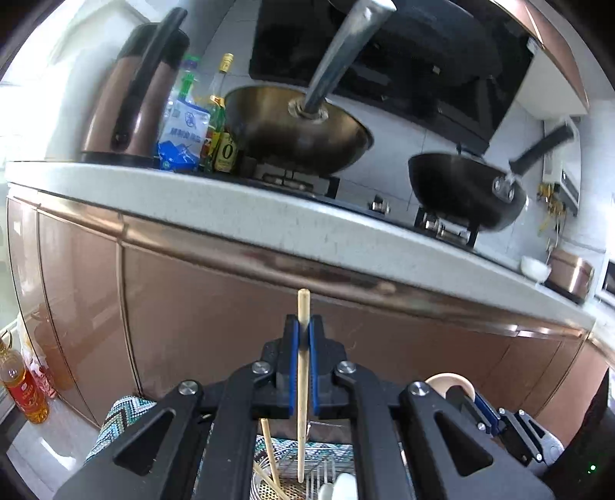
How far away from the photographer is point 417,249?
20.0 centimetres

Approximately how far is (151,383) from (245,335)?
0.207 meters

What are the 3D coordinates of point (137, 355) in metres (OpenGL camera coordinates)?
(-0.238, -0.138, -0.253)

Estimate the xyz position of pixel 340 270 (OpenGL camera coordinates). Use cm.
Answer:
(3.2, -1.0, -21.1)

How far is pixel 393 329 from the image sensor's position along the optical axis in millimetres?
231

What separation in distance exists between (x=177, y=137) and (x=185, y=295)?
1.145 feet

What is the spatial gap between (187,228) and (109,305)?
0.586 feet

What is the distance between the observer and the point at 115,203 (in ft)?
0.621

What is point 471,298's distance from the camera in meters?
0.214

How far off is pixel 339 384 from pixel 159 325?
9.78 inches

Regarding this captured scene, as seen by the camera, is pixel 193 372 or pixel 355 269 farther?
pixel 193 372

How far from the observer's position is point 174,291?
0.728 feet

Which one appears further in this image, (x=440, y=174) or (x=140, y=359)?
(x=440, y=174)

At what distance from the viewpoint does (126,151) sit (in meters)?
0.241

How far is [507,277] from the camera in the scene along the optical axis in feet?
0.681

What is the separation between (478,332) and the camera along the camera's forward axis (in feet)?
0.779

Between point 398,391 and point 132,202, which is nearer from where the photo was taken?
point 398,391

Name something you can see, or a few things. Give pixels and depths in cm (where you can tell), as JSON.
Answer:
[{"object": "kettle", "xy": [130, 103], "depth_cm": 20.3}, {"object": "wooden chopstick", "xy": [302, 384]}, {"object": "white spoon", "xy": [342, 489]}, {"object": "utensil holder", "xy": [307, 477]}]
